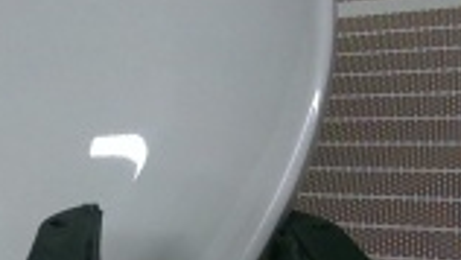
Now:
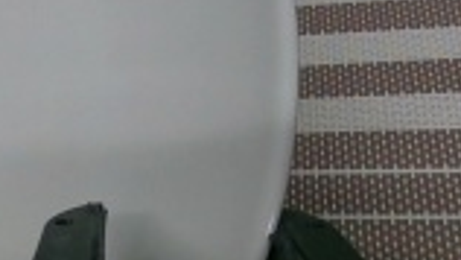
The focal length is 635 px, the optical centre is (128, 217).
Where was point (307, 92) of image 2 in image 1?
out of view
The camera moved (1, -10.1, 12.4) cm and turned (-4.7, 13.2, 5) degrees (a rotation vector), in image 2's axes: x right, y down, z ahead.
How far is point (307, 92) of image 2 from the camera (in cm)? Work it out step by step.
Same point in image 1: out of view, so can't triangulate
Depth by eye: about 17.1 cm
